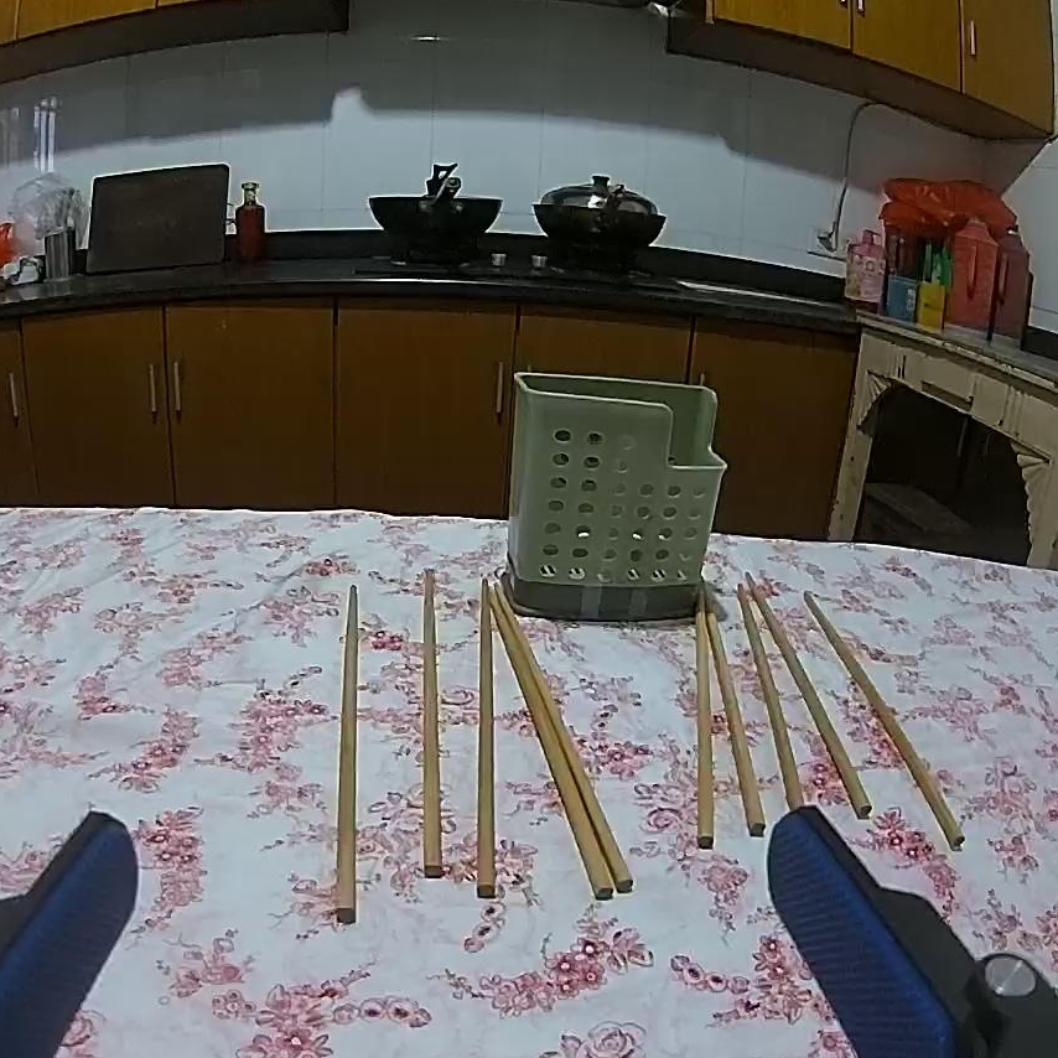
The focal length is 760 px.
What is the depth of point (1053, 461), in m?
0.846
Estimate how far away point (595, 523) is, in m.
0.454
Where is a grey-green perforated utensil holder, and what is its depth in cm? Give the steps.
Location: (615, 485)
Endpoints: (510, 494), (715, 501)
Size in pixels = √((715 - 510)² + (501 - 494)²) = 205 px
Actual size ≈ 12.9 cm
Depth = focal length · actual size / size in pixels = 760 · 12.9 / 205 = 47.8 cm
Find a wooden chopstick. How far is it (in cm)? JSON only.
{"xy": [890, 720], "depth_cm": 38.3}
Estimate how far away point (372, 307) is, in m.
1.479
